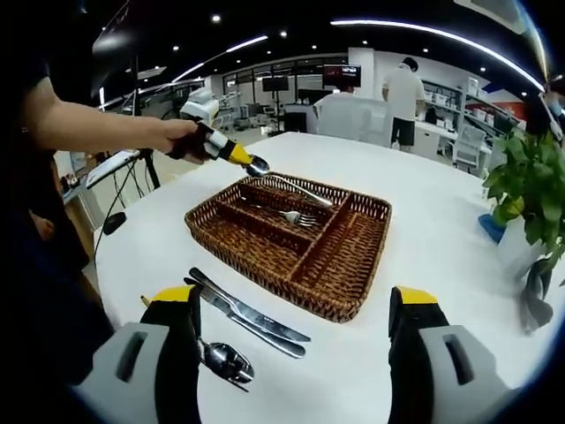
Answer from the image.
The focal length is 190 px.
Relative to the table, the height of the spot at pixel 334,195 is 0.03 m.
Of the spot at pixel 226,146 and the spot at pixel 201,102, the spot at pixel 226,146 is lower.
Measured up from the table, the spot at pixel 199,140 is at 0.18 m.
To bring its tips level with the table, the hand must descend 0.13 m.
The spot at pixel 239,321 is 0.00 m above the table.
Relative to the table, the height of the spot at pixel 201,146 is 0.17 m.
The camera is 0.25 m above the table.
